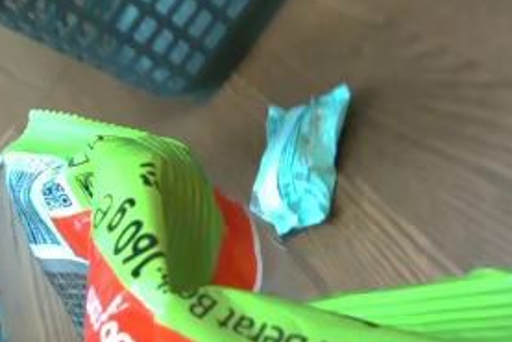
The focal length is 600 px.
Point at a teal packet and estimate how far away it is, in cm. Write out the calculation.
Pixel: (298, 174)
Edge pixels: (284, 234), (311, 102)
Size in the image = sqrt((311 - 284)**2 + (234 - 102)**2) = 135 px
True size ~ 10.6 cm
Depth = focal length * true size / size in the image = 600 * 10.6 / 135 = 47.1 cm
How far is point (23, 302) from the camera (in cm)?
73.8
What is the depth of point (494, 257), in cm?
36.7
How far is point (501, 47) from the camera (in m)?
0.42
